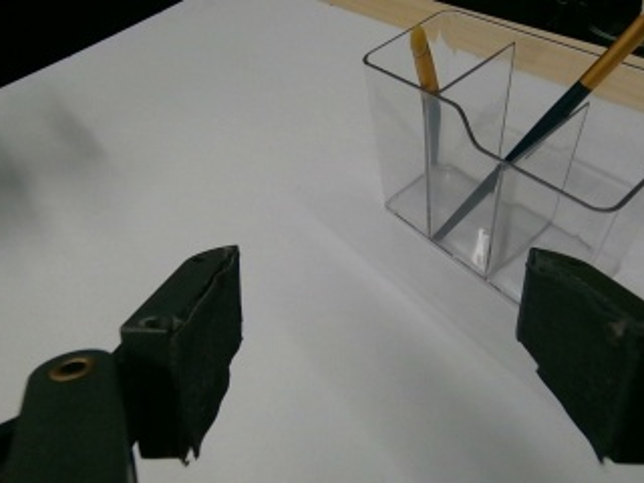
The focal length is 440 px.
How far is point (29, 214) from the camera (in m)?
0.349
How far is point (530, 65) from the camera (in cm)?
20.4
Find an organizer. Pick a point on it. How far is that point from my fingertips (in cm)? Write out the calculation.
Where the fingertips would meet: pixel (372, 267), depth ≈ 11.2 cm
Organizer: pixel (568, 202), depth ≈ 15.5 cm
Ahead = object depth - fingertip depth = 15.5 - 11.2 = 4.3 cm
Right of the fingertips ≈ 7.4 cm
Down from the fingertips ≈ -2.1 cm
Total distance = √(ahead² + right² + down²) = √(4.3² + 7.4² + (-2.1)²) = 8.8 cm
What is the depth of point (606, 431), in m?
0.071
